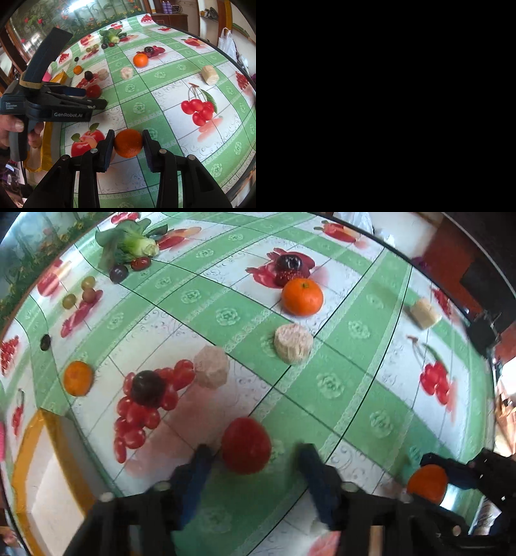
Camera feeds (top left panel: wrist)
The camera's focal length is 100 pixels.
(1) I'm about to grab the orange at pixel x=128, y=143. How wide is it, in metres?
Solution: around 0.031m
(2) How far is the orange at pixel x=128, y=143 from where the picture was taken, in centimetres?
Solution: around 9.9cm
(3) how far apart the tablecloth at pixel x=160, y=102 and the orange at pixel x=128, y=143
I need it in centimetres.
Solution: around 8.7cm
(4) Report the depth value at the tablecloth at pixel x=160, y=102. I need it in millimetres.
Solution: around 153mm
